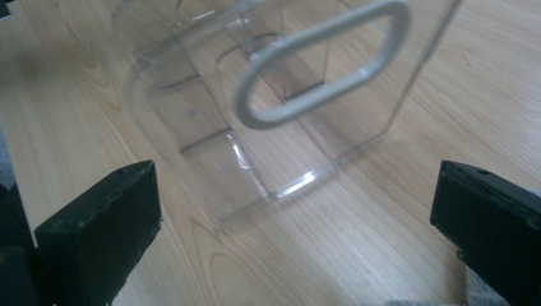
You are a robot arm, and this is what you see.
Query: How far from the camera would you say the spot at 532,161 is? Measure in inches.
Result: approx. 8.1in
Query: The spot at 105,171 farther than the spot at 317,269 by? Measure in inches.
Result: approx. 2.0in
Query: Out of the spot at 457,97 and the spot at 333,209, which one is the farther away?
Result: the spot at 457,97
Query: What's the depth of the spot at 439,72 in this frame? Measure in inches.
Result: approx. 10.3in
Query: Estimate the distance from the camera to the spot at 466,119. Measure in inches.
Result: approx. 9.1in
